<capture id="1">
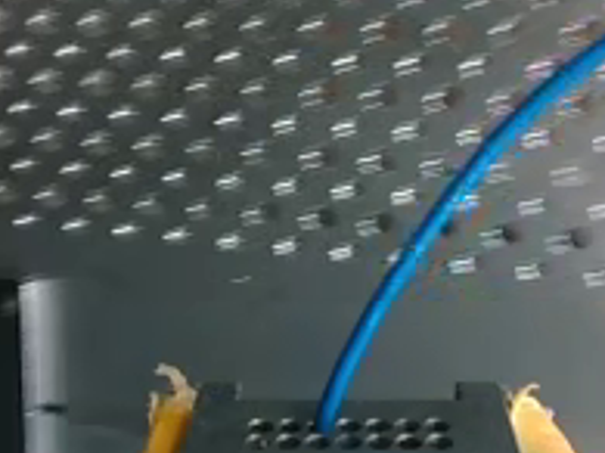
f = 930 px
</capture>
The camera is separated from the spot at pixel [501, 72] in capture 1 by 280 mm.
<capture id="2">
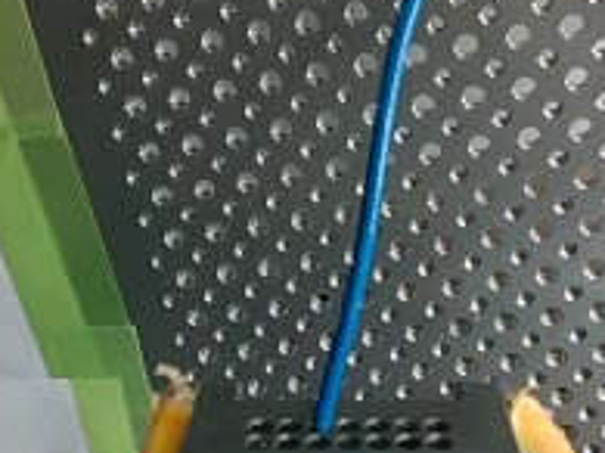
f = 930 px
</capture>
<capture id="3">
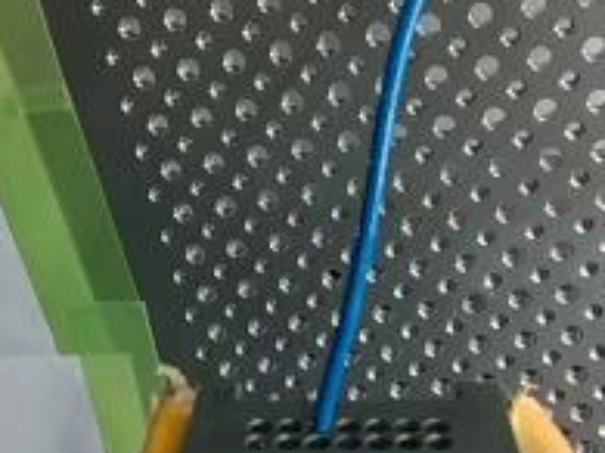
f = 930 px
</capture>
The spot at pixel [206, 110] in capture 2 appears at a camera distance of 398 mm.
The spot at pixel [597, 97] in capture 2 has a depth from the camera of 369 mm.
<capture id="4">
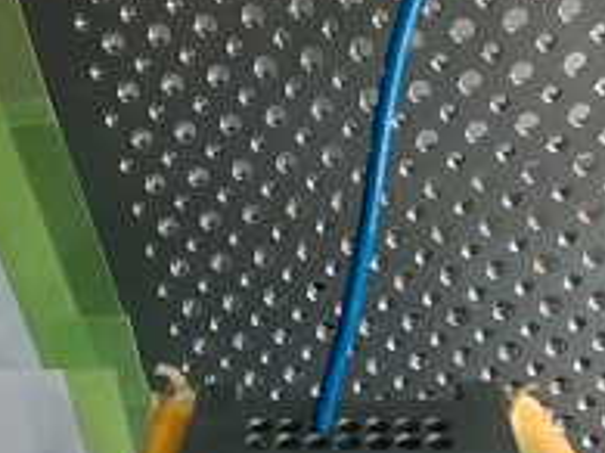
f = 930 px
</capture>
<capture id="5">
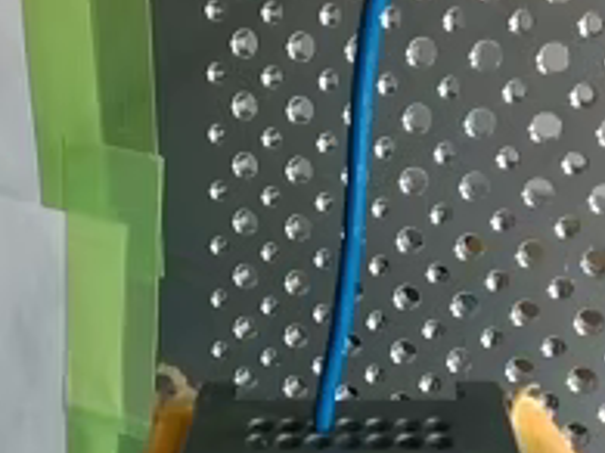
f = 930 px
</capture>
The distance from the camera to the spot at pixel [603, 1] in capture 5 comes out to 273 mm.
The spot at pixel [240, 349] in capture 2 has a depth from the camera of 436 mm.
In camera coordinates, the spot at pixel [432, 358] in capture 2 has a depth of 418 mm.
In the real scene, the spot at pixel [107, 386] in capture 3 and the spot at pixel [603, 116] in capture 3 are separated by 264 mm, point to point.
